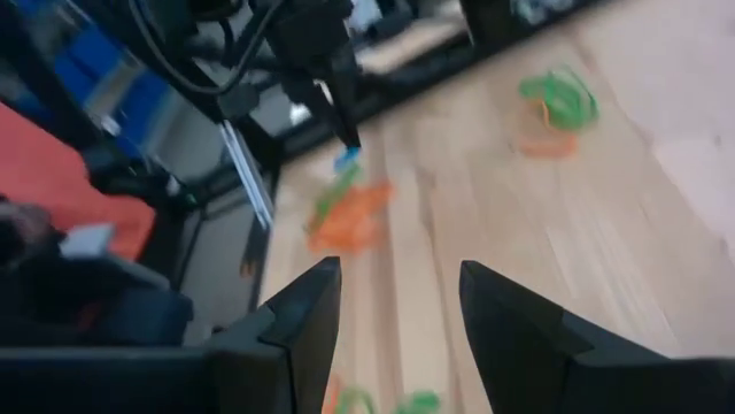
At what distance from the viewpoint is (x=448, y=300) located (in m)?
0.32

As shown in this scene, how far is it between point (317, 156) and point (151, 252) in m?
2.00

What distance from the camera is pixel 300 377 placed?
0.06 meters

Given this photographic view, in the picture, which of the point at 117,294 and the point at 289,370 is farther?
the point at 117,294

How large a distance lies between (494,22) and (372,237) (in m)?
0.29

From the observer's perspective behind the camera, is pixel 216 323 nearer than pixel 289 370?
No

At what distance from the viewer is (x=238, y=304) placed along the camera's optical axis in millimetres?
1801

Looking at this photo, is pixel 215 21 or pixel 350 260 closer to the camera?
pixel 215 21

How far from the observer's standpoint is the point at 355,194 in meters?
0.45

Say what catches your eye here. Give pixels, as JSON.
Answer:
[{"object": "band", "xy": [348, 160]}]

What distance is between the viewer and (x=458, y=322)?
0.30 meters

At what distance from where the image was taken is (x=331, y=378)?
0.34 m

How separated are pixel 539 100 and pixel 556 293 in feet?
0.68

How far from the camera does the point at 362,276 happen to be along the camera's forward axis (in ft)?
1.26

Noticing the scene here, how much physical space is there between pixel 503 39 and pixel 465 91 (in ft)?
0.25

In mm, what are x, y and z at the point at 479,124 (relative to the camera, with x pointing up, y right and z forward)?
(92, 123, 410)

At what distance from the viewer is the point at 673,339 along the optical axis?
22.4 cm

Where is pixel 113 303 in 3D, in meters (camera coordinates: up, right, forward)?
(-0.325, -0.878, 1.272)
